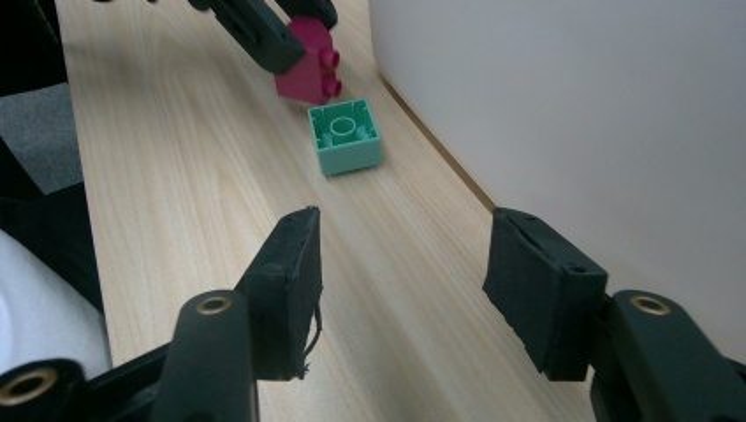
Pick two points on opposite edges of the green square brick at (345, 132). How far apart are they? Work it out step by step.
True size ~ 3.8 cm
Endpoints: (339, 101), (353, 170)
Size in the image = sqrt((353 - 339)**2 + (170 - 101)**2) = 70 px
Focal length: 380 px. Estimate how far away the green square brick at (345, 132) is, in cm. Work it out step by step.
Distance = focal length * true size / size in the image = 380 * 3.8 / 70 = 20.6 cm
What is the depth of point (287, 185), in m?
0.201
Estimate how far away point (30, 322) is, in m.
0.190
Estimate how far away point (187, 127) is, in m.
0.230
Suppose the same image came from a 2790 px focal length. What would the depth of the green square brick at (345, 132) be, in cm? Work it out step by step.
Distance = focal length * true size / size in the image = 2790 * 3.8 / 70 = 151.5 cm
